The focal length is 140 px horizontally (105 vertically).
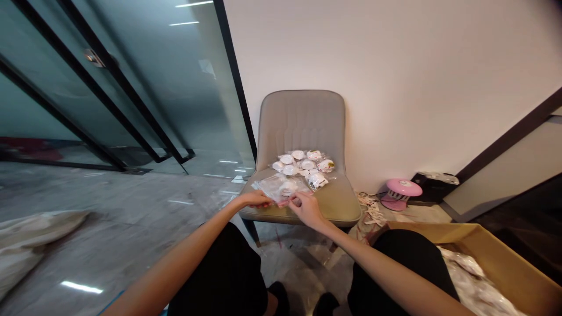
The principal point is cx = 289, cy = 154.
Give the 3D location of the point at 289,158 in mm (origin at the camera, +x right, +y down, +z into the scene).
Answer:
(-2, 26, 659)

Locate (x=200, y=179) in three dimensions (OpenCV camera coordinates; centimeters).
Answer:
(-86.9, 32.0, 134.9)

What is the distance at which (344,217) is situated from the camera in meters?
0.438

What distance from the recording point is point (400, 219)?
3.037ft

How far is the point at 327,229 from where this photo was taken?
33.8 centimetres

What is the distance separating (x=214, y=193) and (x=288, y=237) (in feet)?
2.448

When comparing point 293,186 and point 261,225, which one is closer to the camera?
point 293,186

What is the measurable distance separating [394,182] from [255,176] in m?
0.875

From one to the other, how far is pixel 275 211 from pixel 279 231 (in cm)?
49.3

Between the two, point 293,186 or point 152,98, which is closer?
point 293,186

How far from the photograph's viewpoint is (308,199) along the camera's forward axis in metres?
0.392

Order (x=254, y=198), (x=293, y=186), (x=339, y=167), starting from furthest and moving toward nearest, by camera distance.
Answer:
(x=339, y=167) → (x=293, y=186) → (x=254, y=198)

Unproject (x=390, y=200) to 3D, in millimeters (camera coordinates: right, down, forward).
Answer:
(697, 431, 969)

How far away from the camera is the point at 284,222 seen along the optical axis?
0.493m

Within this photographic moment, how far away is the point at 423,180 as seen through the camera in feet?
2.887

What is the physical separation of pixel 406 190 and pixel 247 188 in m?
0.925

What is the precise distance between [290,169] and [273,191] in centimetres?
15.4

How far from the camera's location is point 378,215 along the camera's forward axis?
917 mm

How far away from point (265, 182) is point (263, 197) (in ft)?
0.685

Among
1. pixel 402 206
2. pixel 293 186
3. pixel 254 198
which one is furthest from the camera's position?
pixel 402 206

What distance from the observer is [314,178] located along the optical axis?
60.0 cm

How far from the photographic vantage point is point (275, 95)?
24.86 inches

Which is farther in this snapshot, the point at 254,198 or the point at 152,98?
the point at 152,98
